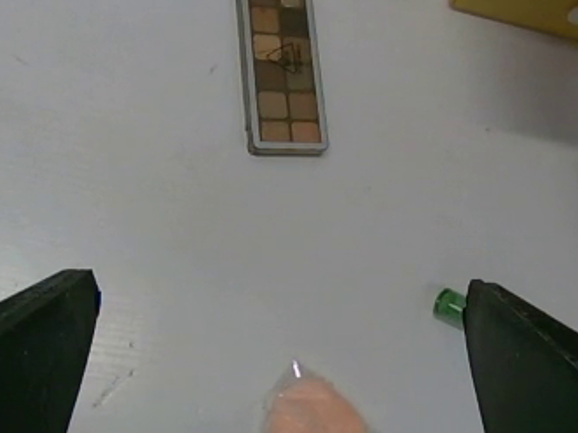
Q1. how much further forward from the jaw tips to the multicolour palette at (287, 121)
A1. It's 24.9 cm.

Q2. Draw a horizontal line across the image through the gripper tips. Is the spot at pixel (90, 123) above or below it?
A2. The spot at pixel (90, 123) appears above the gripper tips in the image.

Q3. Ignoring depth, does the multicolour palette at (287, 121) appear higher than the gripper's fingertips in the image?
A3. Yes.

